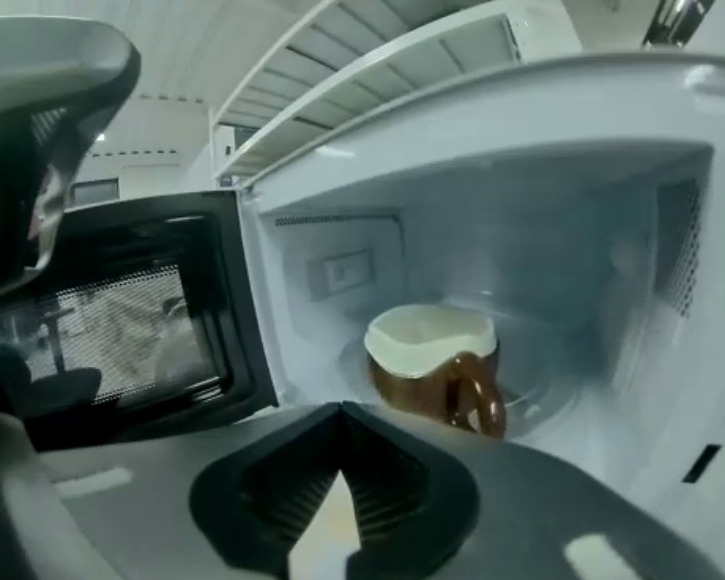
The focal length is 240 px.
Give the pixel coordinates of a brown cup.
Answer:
(440, 374)

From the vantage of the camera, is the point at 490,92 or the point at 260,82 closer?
the point at 490,92

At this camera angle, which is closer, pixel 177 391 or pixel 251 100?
pixel 177 391

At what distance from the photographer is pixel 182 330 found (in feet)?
0.637

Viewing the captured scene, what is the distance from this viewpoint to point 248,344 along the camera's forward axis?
0.733 feet

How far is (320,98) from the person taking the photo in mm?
770

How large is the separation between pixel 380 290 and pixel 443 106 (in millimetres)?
323

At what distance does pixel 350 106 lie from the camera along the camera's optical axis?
35.80 inches

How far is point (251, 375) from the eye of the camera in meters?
0.228

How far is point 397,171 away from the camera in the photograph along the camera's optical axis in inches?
4.12

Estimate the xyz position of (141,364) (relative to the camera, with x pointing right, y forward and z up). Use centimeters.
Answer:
(-21.6, 17.4, -7.5)

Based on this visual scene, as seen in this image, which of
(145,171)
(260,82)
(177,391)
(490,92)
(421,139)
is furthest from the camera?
(145,171)

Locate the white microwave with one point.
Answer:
(607, 205)

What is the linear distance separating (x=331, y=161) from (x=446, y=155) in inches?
2.66

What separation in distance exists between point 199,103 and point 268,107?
2014mm

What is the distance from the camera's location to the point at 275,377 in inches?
9.74

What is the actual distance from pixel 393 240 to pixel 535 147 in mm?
326

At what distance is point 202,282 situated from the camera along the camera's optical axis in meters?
0.195

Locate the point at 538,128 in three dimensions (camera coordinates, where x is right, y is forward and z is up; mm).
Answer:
(61, 61, 55)
